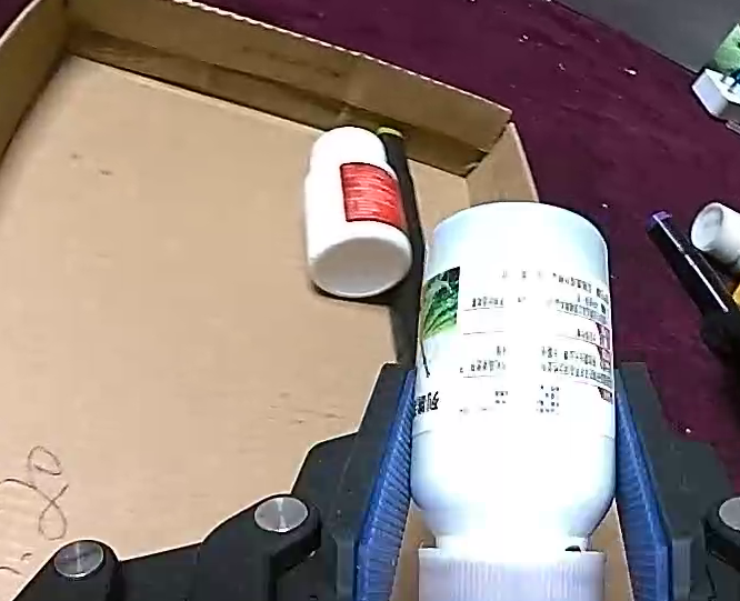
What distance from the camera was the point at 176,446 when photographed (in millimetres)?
179

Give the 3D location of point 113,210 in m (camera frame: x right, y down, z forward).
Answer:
(-0.085, -0.027, 0.213)

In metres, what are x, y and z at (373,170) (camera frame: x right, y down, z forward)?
(0.001, -0.043, 0.223)

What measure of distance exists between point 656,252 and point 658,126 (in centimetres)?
14.3

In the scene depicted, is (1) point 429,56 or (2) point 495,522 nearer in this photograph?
(2) point 495,522

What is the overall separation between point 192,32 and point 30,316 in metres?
0.125

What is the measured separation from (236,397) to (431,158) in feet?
0.487

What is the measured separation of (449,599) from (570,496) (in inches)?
0.95

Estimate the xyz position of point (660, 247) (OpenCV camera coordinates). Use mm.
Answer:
(151, -26, 333)

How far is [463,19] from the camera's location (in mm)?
398

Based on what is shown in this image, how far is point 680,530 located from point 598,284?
4.9 cm

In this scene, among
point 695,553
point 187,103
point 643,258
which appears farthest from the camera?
point 643,258

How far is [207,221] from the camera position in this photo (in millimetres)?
226

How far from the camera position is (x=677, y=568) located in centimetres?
6.7

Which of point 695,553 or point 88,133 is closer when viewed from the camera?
point 695,553

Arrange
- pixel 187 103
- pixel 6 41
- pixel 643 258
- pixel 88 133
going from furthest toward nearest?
1. pixel 643 258
2. pixel 187 103
3. pixel 88 133
4. pixel 6 41

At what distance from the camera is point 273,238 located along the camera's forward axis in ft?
0.767

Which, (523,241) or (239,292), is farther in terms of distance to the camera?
(239,292)

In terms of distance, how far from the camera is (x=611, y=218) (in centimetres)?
33.3

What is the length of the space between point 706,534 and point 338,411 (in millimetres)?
143

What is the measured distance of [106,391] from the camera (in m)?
0.179

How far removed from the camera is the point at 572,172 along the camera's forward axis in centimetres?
34.3

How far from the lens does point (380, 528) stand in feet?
0.285
